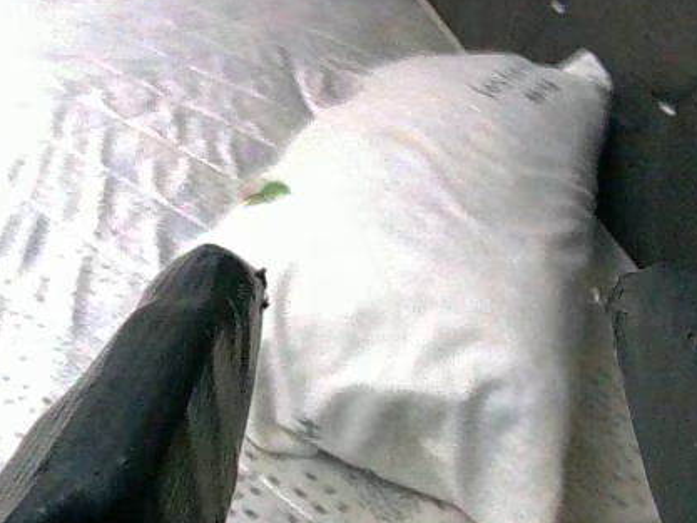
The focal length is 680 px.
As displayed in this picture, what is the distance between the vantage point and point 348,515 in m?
0.484

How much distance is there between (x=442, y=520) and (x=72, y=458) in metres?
0.468

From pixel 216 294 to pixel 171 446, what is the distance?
0.076ft

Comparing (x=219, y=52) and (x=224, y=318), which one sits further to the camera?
(x=219, y=52)

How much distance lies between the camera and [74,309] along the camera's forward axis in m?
0.602

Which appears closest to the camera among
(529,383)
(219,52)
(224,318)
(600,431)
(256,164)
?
(224,318)

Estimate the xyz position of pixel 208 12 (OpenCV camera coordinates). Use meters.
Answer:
(-0.241, -0.427, 1.181)

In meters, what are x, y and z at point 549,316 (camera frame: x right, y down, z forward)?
(0.136, 0.038, 0.456)

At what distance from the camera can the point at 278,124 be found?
903 millimetres

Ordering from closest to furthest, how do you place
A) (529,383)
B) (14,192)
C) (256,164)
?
(529,383) < (14,192) < (256,164)

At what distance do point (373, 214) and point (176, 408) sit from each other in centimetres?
44.6

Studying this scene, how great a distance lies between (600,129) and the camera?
685 millimetres

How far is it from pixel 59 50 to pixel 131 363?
1056 millimetres

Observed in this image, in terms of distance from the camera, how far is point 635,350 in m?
0.096

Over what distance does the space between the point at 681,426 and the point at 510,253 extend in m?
0.415

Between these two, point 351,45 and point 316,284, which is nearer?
point 316,284

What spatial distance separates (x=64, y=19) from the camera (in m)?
1.088

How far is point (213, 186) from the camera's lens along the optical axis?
0.774 meters

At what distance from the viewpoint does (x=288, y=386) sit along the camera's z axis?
482 mm

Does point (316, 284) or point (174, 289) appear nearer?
point (174, 289)

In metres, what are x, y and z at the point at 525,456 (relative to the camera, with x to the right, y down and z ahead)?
(0.112, 0.124, 0.428)

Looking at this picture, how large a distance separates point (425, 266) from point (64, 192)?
44.4cm

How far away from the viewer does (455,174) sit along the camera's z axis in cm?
54.2
